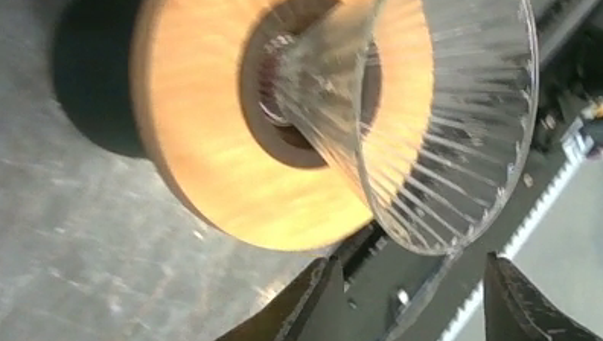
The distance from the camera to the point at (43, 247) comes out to three hundred thirty-six millimetres.
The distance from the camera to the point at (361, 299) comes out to four hundred sixty-three millimetres.
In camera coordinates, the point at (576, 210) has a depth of six hundred twenty-one millimetres.
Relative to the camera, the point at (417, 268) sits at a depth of four hundred ninety-three millimetres.
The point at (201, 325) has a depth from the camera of three hundred ninety-four millimetres.
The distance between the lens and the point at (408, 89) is two hundred sixty millimetres.
